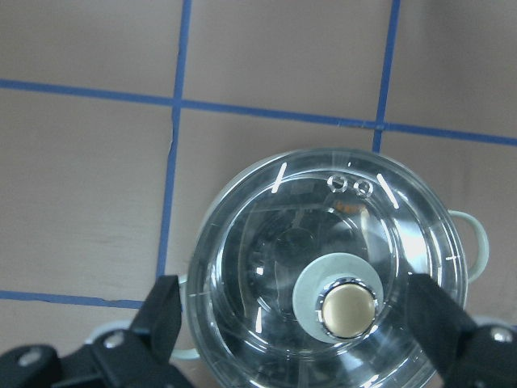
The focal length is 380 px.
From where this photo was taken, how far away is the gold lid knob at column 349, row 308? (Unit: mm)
262 millimetres
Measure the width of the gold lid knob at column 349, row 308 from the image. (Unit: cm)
3.9 centimetres
